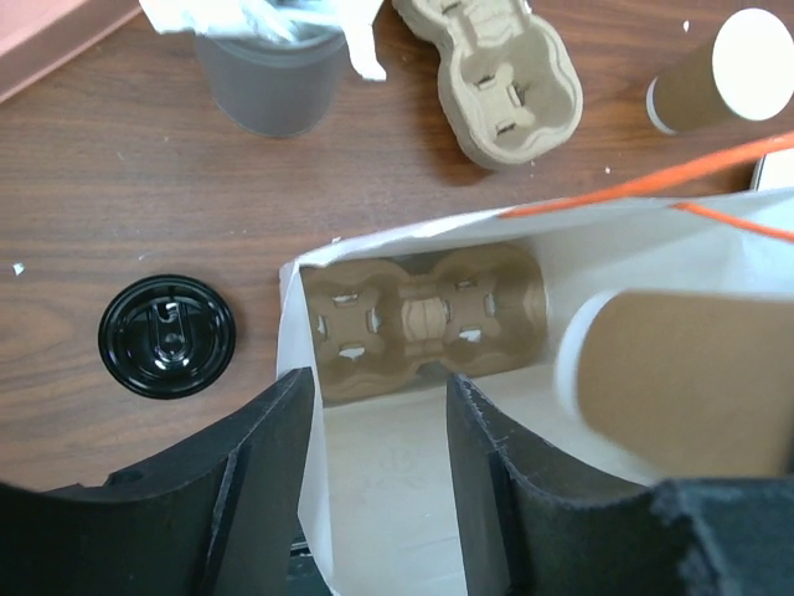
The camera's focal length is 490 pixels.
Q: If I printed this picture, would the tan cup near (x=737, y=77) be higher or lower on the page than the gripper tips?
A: Higher
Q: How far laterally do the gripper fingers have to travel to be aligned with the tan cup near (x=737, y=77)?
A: Right by 286 millimeters
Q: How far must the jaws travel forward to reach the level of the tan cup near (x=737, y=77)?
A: 320 millimeters
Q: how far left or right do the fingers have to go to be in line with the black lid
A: Left by 167 millimeters
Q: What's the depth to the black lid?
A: 356 millimeters
